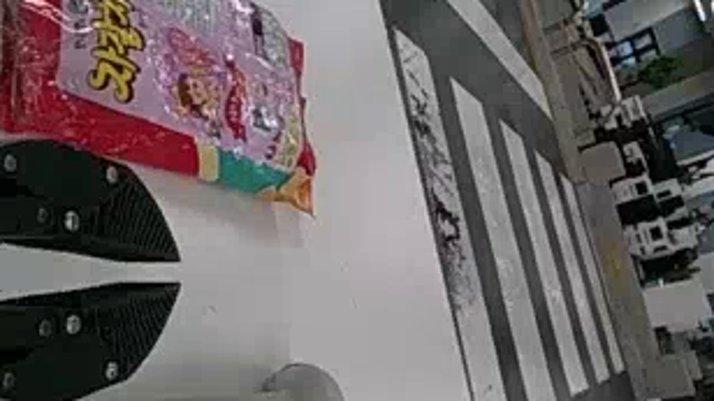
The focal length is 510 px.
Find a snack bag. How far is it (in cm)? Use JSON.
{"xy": [149, 77], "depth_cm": 30.0}
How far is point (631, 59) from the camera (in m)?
13.198
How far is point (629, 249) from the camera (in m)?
8.068
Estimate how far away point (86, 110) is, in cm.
27.4
